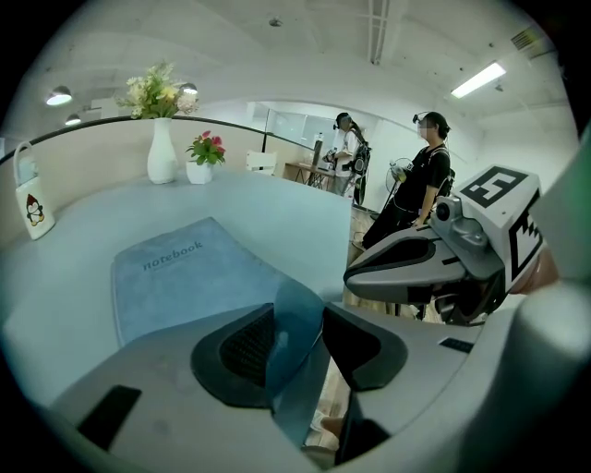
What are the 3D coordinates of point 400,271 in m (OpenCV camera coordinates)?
(0.085, 0.030, 0.099)

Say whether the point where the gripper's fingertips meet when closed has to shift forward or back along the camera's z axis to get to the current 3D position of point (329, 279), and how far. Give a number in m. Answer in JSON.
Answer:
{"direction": "forward", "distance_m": 0.058}

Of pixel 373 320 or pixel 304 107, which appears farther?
pixel 304 107

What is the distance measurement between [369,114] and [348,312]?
3.78 metres

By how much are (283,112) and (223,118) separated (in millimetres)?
1895

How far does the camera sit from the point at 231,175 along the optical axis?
1.620ft

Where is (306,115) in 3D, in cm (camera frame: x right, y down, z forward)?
(20.3, -313.4, 298.8)

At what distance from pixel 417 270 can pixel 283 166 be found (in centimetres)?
170.7

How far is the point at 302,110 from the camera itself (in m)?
2.93

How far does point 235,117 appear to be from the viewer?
3.24 metres

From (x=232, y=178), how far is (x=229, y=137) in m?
0.54

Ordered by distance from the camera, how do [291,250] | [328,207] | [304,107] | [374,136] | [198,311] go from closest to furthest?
[198,311]
[291,250]
[328,207]
[374,136]
[304,107]

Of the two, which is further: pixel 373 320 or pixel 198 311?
pixel 198 311

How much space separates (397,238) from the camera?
0.434 feet

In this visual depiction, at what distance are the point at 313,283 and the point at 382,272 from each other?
3.07 inches

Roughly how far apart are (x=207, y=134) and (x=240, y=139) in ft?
2.19

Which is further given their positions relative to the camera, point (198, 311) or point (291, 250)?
point (291, 250)

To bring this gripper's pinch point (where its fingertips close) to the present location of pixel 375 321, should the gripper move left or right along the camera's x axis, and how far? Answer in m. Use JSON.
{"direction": "right", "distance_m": 0.032}

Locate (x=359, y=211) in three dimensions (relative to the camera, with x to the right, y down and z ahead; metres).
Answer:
(1.453, -0.581, 3.127)

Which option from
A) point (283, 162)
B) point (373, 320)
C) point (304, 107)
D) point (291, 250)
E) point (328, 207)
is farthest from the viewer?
point (304, 107)

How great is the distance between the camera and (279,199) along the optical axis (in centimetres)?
37.4

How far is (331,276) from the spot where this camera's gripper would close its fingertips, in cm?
7.2

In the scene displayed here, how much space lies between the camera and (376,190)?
295.5 centimetres

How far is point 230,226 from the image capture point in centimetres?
21.5

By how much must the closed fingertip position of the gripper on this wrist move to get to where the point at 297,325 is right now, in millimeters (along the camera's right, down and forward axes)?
(-8, 27, 1)

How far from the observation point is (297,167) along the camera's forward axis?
1663mm

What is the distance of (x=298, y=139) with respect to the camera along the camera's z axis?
3340 millimetres
